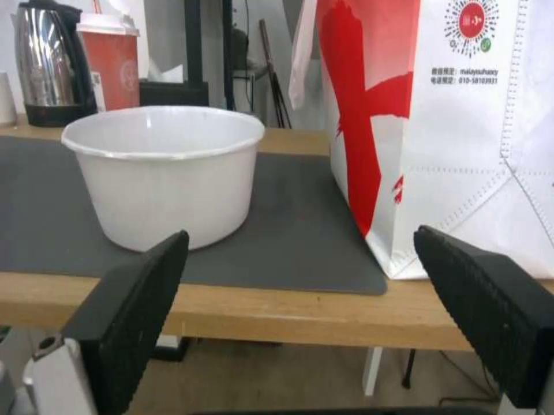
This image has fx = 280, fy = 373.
Operator: Where in the image can you see a red lidded straw cup?
Robot: <112, 64>
Operator: Which would the camera see as farther away: the point at <305, 239> or the point at <239, 382>?
Robot: Farther: the point at <239, 382>
Operator: Point to the takeout bag, then give the depth in millimetres.
Robot: <450, 126>, 258 millimeters
Operator: Which would the camera see as farther away: the point at <404, 293> or the point at <3, 113>?
Robot: The farther one is the point at <3, 113>.
Operator: Between the point at <126, 366> and the large white bowl near <164, 172>, how much farther out is the latter? A rough figure will do.
Robot: The large white bowl near <164, 172> sits 188 millimeters further back.
